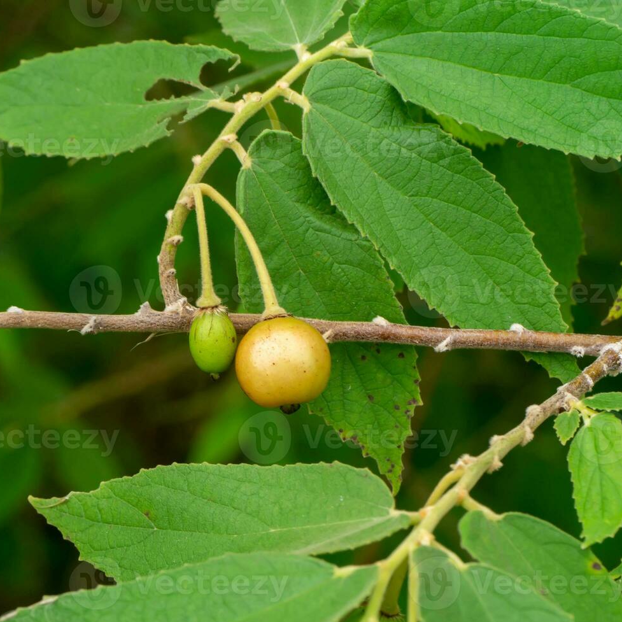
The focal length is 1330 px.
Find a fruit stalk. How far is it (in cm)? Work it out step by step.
Position in the image: (251, 247)
Endpoints: (208, 184), (281, 314)
Apparent span = √((281 − 208)² + (314 − 184)²) = 149 px
Actual span ≈ 2.3 cm
Depth = focal length × actual span ÷ apparent span = 1330 × 2.3 ÷ 149 = 20.5 cm
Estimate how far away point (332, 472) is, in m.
0.185
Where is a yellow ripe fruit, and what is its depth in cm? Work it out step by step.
Position in the image: (282, 363)
Endpoints: (236, 365), (330, 360)
Apparent span = √((330 − 236)² + (365 − 360)²) = 94 px
Actual span ≈ 1.4 cm
Depth = focal length × actual span ÷ apparent span = 1330 × 1.4 ÷ 94 = 19.8 cm
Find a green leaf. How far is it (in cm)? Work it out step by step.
Position in the image: (223, 514)
Endpoints: (50, 523), (402, 514)
Apparent span = √((402 − 50)² + (523 − 514)²) = 352 px
Actual span ≈ 4.9 cm
Depth = focal length × actual span ÷ apparent span = 1330 × 4.9 ÷ 352 = 18.5 cm
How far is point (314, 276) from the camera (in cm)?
21.6
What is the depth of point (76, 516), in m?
0.187
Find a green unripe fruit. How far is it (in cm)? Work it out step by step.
Position in the image: (213, 340)
Endpoints: (211, 307), (214, 375)
Apparent span = √((214 − 211)² + (375 − 307)²) = 68 px
Actual span ≈ 1.0 cm
Depth = focal length × actual span ÷ apparent span = 1330 × 1.0 ÷ 68 = 19.6 cm
